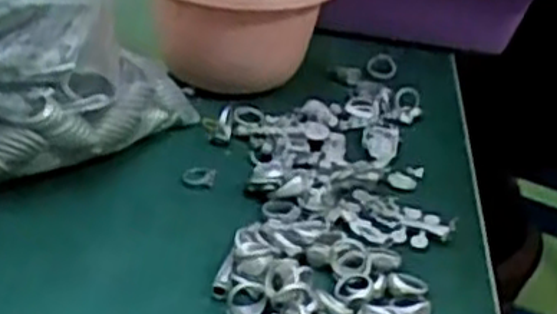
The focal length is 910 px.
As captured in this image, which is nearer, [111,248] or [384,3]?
[111,248]

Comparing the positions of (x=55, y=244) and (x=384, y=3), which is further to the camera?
(x=384, y=3)

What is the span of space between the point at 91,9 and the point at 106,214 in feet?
0.40

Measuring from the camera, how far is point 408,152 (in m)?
0.62

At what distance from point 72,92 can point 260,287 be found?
0.534 ft

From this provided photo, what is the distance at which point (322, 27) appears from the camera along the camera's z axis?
0.77 m

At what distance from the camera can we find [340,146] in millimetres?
611

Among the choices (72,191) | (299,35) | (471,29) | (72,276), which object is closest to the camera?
(72,276)

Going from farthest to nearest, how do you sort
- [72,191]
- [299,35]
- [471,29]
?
[471,29] → [299,35] → [72,191]

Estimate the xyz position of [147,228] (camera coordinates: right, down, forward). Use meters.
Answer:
(-0.076, 0.042, 0.524)

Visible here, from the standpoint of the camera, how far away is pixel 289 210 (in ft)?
1.80

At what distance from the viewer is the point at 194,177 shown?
0.58m

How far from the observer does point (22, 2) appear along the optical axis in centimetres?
48.8

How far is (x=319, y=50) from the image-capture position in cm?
77.8

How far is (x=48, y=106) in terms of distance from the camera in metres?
0.52

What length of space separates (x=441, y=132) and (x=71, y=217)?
0.27m

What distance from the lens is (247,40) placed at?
2.119 ft

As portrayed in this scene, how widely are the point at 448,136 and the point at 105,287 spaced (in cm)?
27.7

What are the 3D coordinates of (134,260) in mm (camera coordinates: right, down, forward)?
(-80, 58, 502)

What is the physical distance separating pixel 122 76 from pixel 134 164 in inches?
2.29

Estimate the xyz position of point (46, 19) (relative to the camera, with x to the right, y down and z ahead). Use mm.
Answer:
(-131, -78, 504)

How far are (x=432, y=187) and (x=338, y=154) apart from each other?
65mm

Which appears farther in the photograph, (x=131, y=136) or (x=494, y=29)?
(x=494, y=29)
